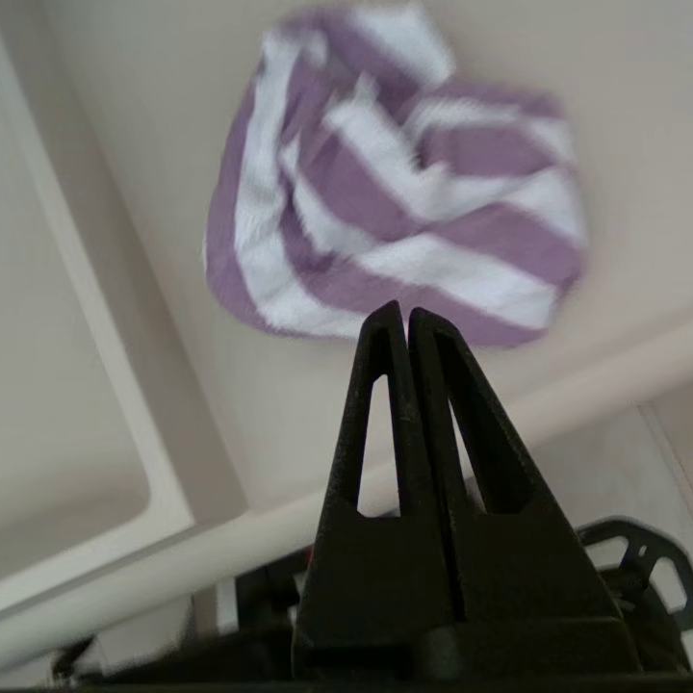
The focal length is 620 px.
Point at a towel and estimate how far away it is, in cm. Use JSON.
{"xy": [396, 193], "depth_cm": 26.9}
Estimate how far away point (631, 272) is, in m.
0.315
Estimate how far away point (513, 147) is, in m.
0.288
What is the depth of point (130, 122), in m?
0.374
